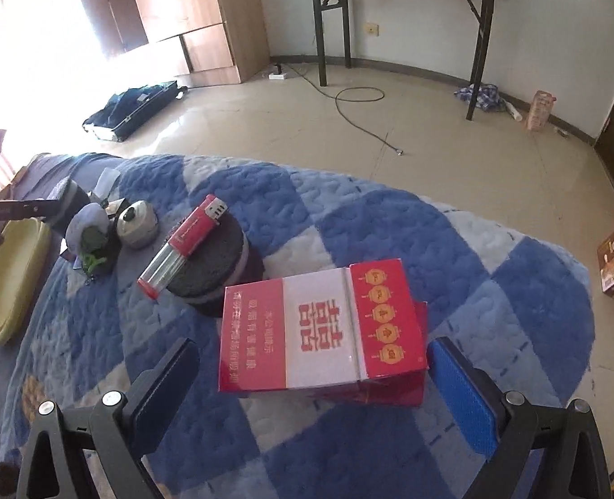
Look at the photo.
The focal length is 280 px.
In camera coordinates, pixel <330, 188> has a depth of 25.6 cm.
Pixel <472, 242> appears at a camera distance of 20.3 cm.
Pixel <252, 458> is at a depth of 15.0 cm.
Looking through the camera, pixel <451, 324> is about 17.2 cm away.
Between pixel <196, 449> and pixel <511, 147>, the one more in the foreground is pixel <196, 449>.
